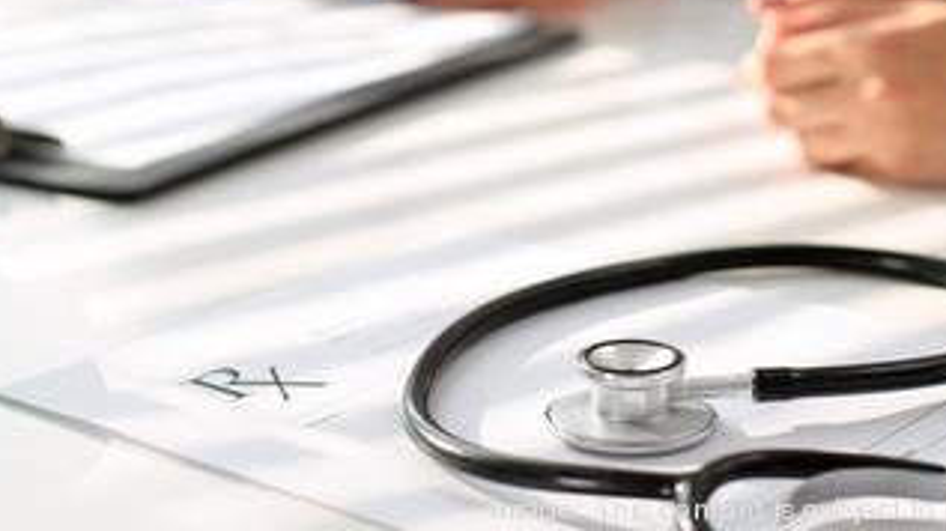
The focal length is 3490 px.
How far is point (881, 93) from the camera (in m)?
1.357
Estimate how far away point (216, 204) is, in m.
1.355
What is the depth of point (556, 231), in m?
1.305
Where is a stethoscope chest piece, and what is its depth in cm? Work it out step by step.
Location: (631, 404)
Endpoints: (550, 404), (711, 407)
Span in pixels = √((711 − 550)² + (407 − 404)²) = 161 px
Physical span ≈ 5.1 cm
Distance = focal length × physical span ÷ span in pixels = 3490 × 5.1 ÷ 161 = 110.6 cm
